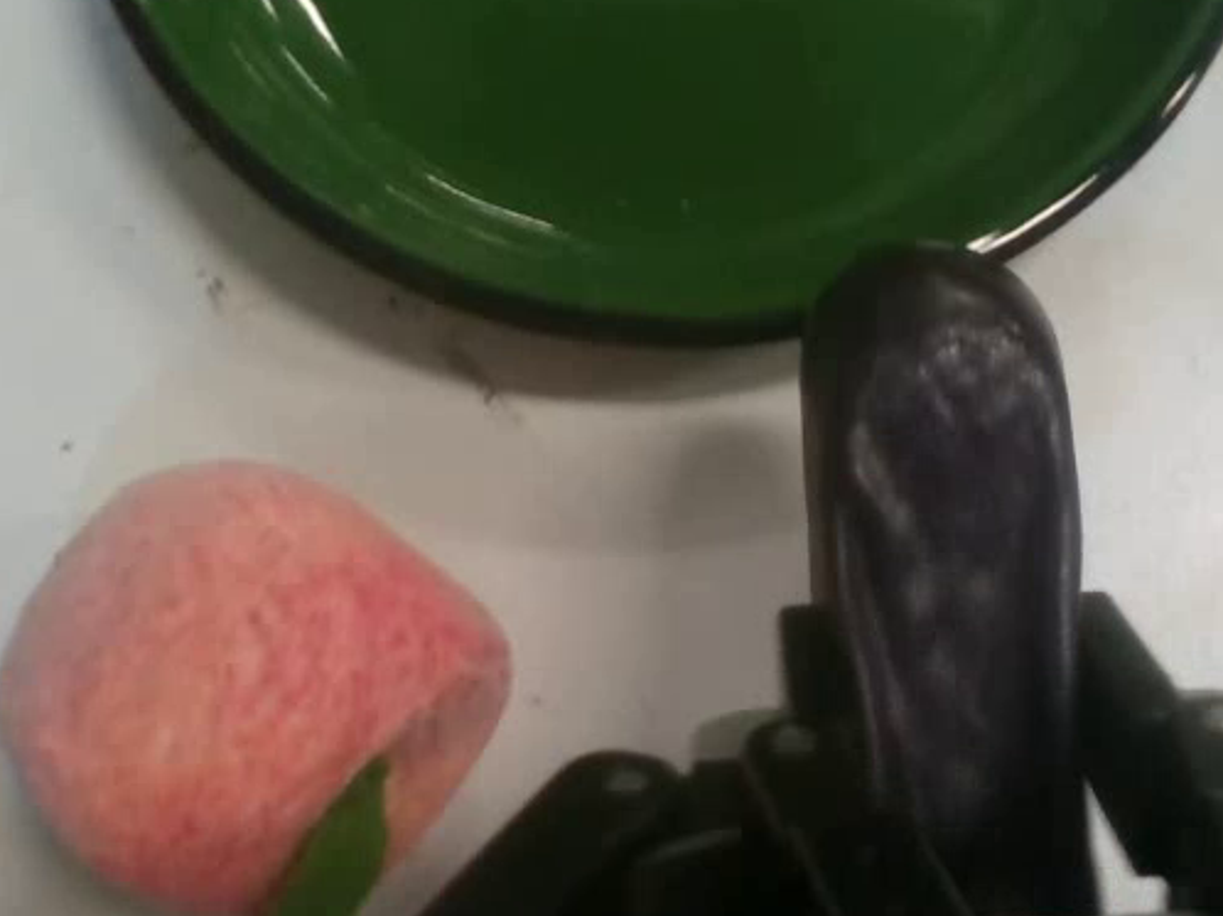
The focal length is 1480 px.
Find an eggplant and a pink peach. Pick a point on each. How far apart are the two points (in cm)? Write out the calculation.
Eggplant: at (944, 507), depth ≈ 16.6 cm
Pink peach: at (241, 693), depth ≈ 20.2 cm
Difference in the image plane ≈ 9.3 cm
Depth difference = 20.2 − 16.6 = 3.6 cm
Total distance = √(difference in the image plane² + depth difference²) = √(9.3² + 3.6²) = 10.0 cm
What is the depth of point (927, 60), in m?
0.280
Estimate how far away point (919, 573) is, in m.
0.164
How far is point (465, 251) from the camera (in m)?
0.257
